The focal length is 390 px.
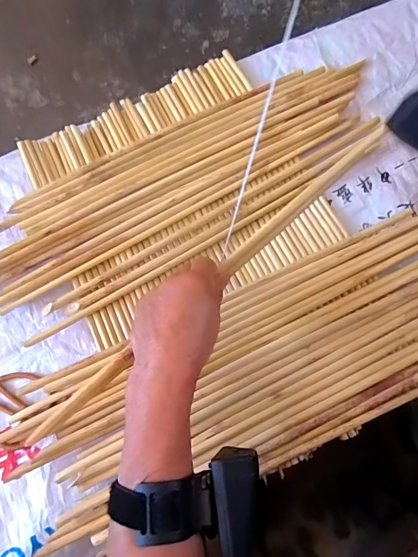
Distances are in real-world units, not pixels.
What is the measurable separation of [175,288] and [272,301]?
154 millimetres

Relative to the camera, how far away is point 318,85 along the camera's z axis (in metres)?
0.519

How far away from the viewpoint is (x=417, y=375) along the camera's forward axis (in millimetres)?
403

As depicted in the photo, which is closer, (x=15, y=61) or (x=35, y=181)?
(x=35, y=181)

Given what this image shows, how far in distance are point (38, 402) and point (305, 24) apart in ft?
3.277

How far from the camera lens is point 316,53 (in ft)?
1.792

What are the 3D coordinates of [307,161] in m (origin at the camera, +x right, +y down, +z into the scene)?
(0.123, -0.147, 0.493)

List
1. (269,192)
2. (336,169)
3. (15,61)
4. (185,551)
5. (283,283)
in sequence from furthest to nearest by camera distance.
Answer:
(15,61)
(269,192)
(283,283)
(336,169)
(185,551)

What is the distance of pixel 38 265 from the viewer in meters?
0.461

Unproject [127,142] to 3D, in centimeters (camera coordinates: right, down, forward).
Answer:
(-10.5, -17.6, 50.8)

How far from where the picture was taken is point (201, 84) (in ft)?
1.744

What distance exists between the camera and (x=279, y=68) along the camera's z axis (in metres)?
0.540

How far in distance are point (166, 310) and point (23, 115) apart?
2.623 feet

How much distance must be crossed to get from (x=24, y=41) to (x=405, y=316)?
1025mm

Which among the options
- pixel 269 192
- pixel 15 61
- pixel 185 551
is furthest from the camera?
pixel 15 61

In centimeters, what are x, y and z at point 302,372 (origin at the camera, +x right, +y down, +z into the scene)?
(9.8, 9.9, 41.3)

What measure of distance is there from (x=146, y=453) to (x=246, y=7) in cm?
104.0

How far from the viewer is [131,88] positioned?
0.902 m

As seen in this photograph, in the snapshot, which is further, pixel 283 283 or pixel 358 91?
pixel 358 91

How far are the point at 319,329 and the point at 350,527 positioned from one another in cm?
41.6

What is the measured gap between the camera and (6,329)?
461 millimetres

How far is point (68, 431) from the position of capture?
42.5 centimetres
